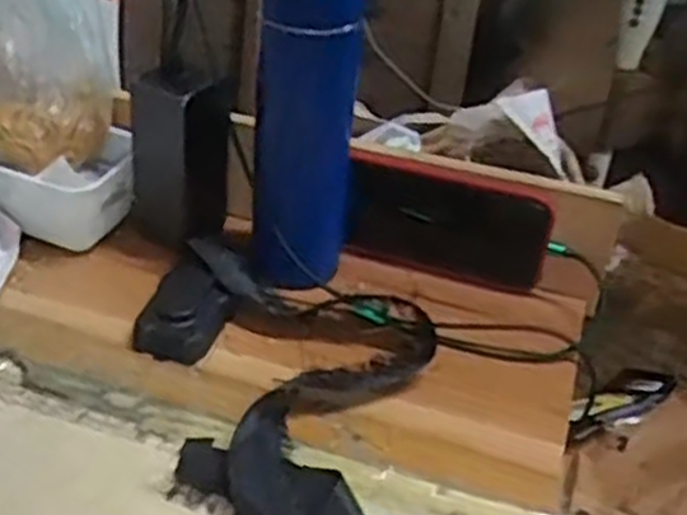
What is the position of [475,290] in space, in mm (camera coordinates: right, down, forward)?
(92, 23, 664)

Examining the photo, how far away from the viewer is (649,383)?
714 millimetres

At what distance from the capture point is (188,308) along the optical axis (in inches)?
23.41

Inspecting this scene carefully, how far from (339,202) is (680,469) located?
0.928ft

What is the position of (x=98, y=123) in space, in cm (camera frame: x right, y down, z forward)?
(-17.5, -9.6, 65.1)

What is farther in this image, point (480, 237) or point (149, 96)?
point (480, 237)

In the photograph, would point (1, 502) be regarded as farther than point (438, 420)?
No

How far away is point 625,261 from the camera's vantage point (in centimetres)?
68.2

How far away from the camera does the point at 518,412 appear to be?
578 millimetres

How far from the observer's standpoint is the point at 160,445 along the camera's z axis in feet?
1.758

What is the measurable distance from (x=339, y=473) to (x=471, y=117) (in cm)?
67.7

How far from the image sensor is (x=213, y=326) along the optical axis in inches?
23.53

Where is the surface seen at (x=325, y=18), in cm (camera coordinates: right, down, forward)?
(-1.1, -13.9, 53.5)

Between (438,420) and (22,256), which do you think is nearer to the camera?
(438,420)

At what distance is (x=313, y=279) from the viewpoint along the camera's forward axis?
644mm

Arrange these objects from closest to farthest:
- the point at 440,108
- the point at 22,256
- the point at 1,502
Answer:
1. the point at 1,502
2. the point at 22,256
3. the point at 440,108

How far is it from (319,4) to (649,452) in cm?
36.8

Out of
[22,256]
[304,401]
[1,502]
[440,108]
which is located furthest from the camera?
[440,108]

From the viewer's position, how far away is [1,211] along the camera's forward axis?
650mm

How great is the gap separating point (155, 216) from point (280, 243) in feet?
0.332

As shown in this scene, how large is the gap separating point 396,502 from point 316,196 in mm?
220

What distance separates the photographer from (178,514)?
1.635 feet

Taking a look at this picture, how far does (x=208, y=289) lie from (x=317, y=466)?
0.483 ft
